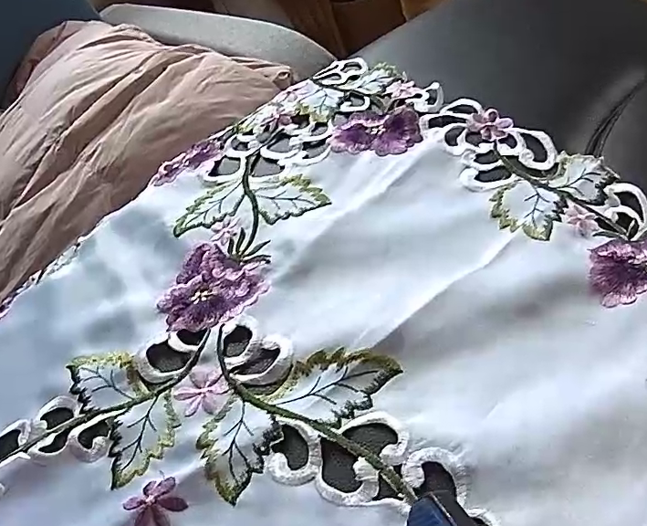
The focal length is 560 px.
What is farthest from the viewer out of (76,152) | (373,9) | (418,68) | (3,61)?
(373,9)

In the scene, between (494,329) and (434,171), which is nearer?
(494,329)

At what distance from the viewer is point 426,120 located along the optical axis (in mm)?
348

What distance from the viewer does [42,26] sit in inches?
28.43

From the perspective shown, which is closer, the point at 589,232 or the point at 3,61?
the point at 589,232

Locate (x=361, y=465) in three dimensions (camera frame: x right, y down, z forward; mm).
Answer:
(17, 78, 210)

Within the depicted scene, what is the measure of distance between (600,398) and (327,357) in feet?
0.399

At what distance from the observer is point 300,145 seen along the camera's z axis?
0.366 meters

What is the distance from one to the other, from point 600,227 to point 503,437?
0.121m

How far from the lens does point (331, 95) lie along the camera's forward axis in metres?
0.398

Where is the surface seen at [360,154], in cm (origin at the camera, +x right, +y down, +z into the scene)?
(2.4, -6.6, 34.4)

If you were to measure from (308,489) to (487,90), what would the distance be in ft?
0.902

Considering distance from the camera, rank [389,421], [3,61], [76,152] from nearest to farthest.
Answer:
[389,421]
[76,152]
[3,61]

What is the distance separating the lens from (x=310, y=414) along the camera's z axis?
0.767ft

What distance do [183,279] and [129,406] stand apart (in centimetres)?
8.2

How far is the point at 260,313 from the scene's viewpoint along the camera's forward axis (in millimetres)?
278

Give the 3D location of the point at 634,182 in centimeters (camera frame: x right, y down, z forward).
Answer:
(17.2, -4.7, 27.0)

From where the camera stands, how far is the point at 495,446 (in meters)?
0.200

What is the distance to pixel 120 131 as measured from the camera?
46.1 cm

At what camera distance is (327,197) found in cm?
32.5

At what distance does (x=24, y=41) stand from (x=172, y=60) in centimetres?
39.0

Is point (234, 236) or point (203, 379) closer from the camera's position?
point (203, 379)

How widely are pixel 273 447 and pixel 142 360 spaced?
9.3cm
